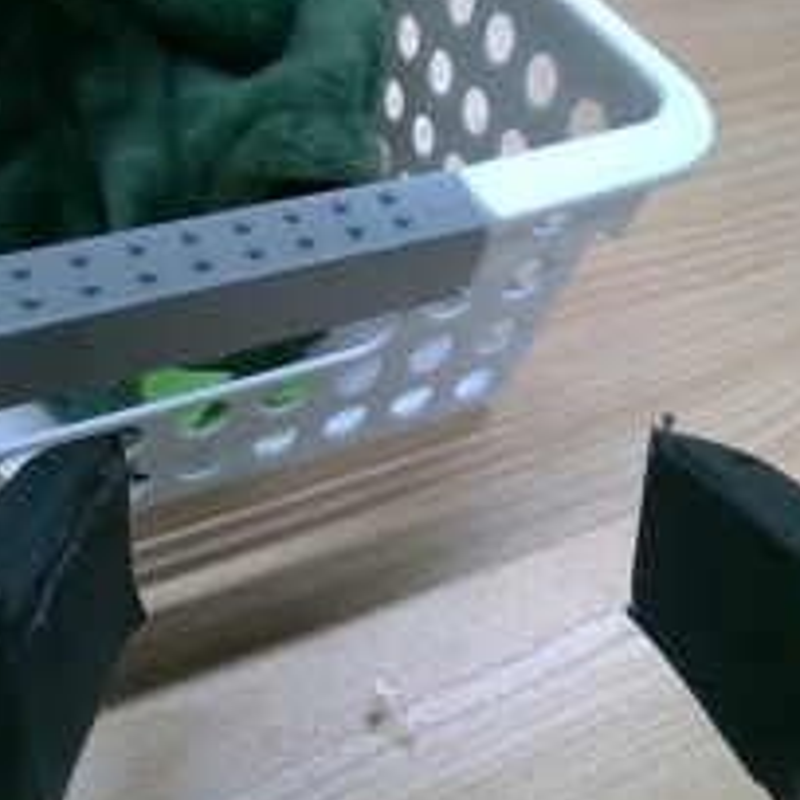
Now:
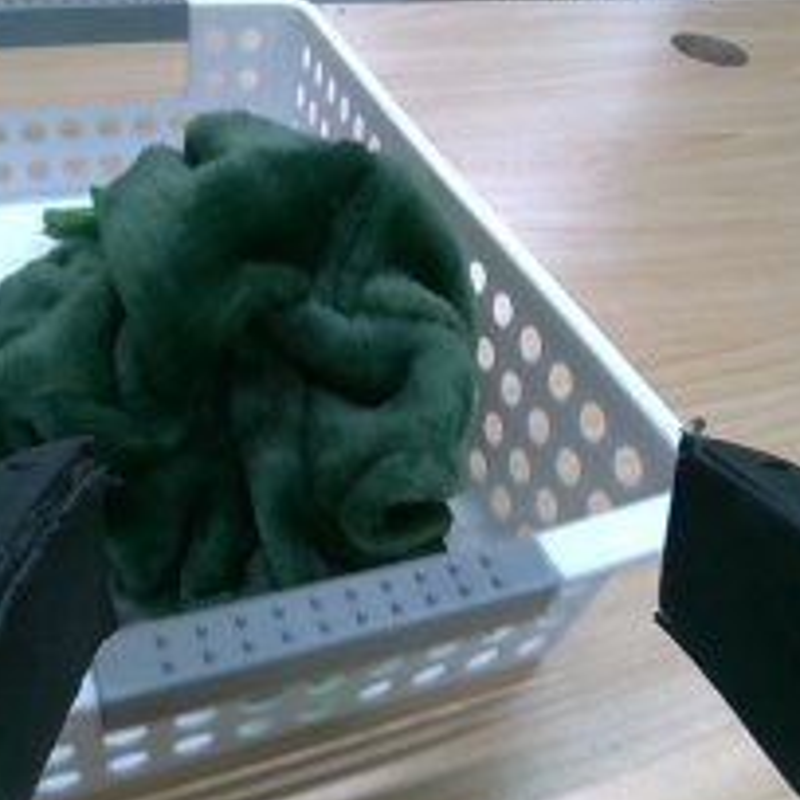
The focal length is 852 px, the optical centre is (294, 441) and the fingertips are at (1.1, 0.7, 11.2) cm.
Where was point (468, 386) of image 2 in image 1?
[377, 36]
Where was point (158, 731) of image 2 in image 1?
out of view
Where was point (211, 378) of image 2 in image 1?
[35, 44]
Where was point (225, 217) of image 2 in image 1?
out of view
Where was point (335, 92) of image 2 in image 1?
out of view
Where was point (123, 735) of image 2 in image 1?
out of view
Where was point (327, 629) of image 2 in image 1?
[151, 280]
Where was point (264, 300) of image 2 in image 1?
out of view
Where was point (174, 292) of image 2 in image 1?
out of view
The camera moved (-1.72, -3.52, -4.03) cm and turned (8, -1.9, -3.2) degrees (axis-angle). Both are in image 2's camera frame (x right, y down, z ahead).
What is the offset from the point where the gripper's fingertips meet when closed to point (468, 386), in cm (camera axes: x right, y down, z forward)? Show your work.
In image 1: (377, 36)
Lens distortion: small
Corrected for the turn = (377, 36) rotated by (-8, 1.9, 3.2) degrees = (419, 178)
Parallax in y = 178 - 386 = -208 px
Pixels from centre = 178 - 441 = -263 px
Depth = (focal length * move down - pixels from centre * move ahead) / parallax = (852 * (-3.52) - (-263) * (-4.03)) / (-208) = (-2999.04 - 1059.89) / (-208) = -4058.93 / (-208) = 19.5 cm
Right of the camera = (x - centre x) * depth / focal length = (468 - 294) * 19.5 / 852 = 4.0 cm
Down from the camera = (y - centre y) * depth / focal length = (386 - 441) * 19.5 / 852 = -1.3 cm
Offset = (right, down, depth) - fingertips = (4.0, -1.3, 19.5) - (1.1, 0.7, 11.2) = (2.9, -2.0, 8.3) cm
Would the fingertips close on that exact spot? no
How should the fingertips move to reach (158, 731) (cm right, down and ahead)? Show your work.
In image 1: out of view, so can't triangulate
Estimated depth: about 17.0 cm
Right of the camera = (x - centre x) * depth / focal length = (158 - 294) * 17.0 / 852 = -2.7 cm
Down from the camera = (y - centre y) * depth / focal length = (731 - 441) * 17.0 / 852 = 5.8 cm
Offset = (right, down, depth) - fingertips = (-2.7, 5.8, 17.0) - (1.1, 0.7, 11.2) = (-3.8, 5.1, 5.8) cm
Would the fingertips close on that exact spot? no
